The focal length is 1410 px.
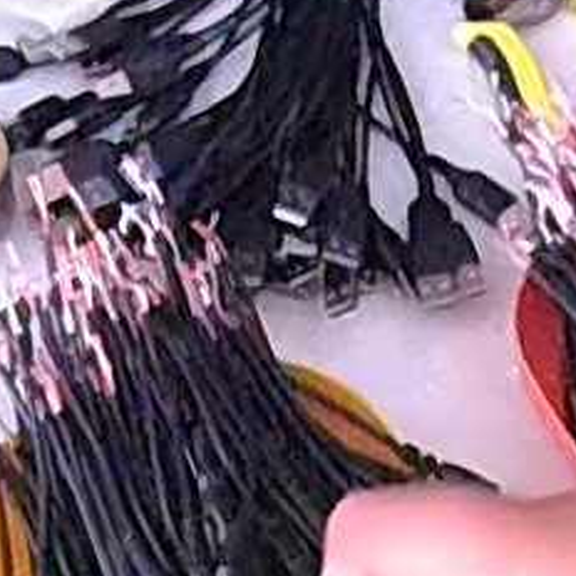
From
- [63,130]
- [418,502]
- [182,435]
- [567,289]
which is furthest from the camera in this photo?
[63,130]

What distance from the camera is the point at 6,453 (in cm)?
41.6

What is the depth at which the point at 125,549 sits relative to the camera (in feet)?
1.242

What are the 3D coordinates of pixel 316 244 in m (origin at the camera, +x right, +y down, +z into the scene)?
(0.009, -0.015, 0.482)

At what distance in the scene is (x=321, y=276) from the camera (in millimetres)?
490

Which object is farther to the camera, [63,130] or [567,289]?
[63,130]

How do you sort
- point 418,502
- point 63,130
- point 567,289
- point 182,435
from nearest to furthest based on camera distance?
point 418,502 < point 182,435 < point 567,289 < point 63,130

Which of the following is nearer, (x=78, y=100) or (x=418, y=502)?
(x=418, y=502)

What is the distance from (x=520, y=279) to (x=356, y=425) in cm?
8.8

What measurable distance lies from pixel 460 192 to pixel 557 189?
0.214ft

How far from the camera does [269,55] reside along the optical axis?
555mm

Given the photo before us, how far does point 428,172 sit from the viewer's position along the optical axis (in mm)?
534

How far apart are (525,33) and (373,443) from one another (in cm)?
22.4

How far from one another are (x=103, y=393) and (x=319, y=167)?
0.144 m

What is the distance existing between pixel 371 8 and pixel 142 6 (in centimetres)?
9.2

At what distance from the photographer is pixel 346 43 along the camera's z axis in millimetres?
569

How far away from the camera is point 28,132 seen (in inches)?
20.94

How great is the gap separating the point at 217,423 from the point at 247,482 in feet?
0.072

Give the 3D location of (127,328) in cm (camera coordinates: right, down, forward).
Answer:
(-4.8, 1.2, 42.0)

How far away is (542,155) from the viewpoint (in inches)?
18.44

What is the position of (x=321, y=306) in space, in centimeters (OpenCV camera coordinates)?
(1.1, 0.7, 48.5)

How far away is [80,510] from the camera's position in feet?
1.292
